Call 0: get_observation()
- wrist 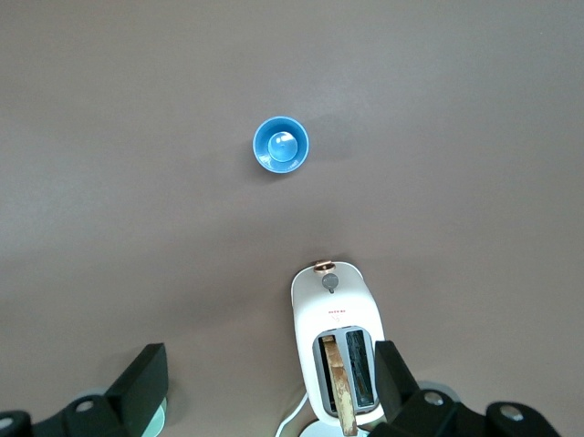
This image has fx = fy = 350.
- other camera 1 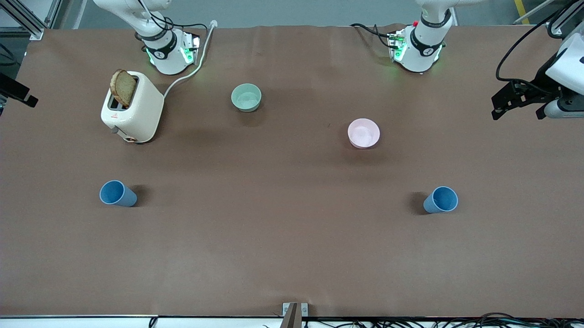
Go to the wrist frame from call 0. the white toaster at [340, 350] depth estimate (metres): 0.506
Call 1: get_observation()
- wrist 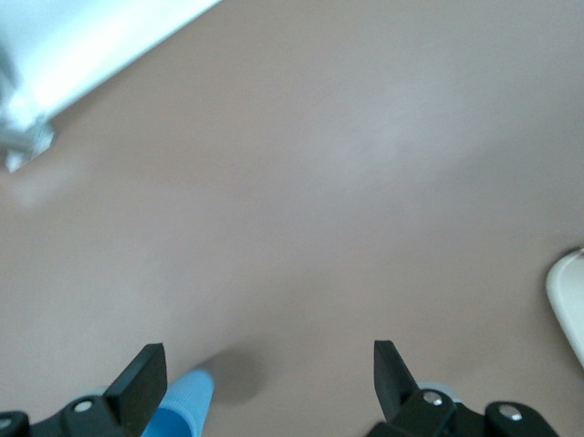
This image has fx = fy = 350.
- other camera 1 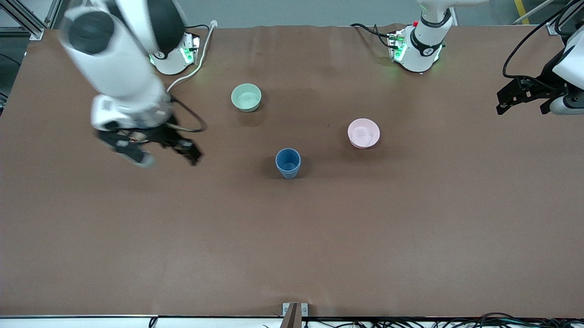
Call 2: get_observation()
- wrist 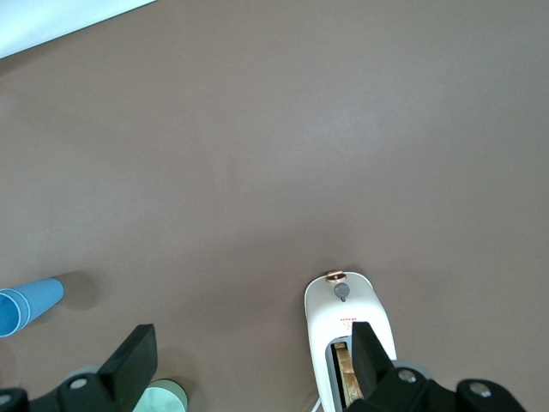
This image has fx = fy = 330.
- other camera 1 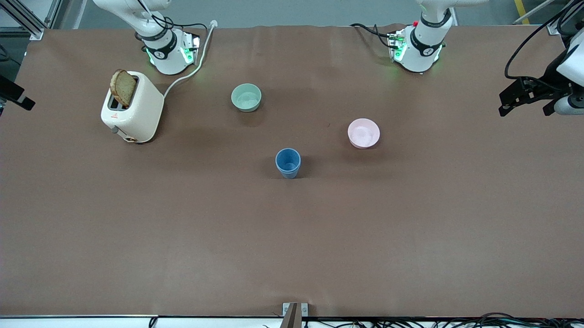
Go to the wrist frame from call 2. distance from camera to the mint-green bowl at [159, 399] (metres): 0.672
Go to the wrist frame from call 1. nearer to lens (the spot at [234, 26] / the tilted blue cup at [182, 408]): tilted blue cup at [182, 408]
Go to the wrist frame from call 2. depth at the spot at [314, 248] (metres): 0.656
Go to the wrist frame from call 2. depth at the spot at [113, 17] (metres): 0.637
